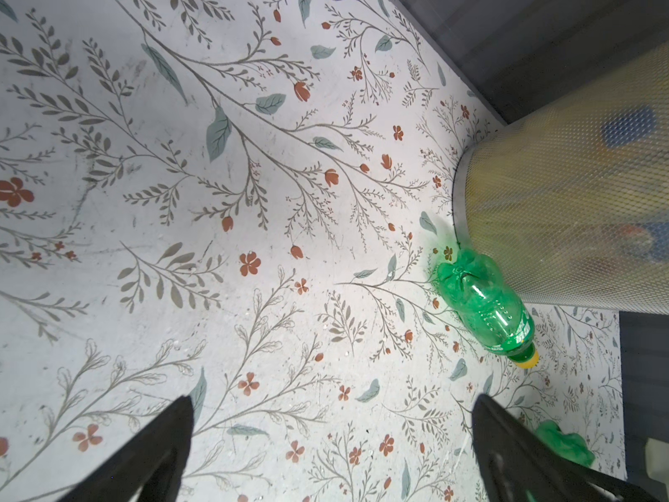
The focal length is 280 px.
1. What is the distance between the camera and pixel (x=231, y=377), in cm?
About 19.2cm
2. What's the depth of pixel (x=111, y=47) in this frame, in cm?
About 17.5cm
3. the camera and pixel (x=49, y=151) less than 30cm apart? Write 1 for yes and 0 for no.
1
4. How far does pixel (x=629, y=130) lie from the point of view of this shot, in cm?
About 21.8cm
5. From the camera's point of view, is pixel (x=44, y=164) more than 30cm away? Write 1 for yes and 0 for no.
0
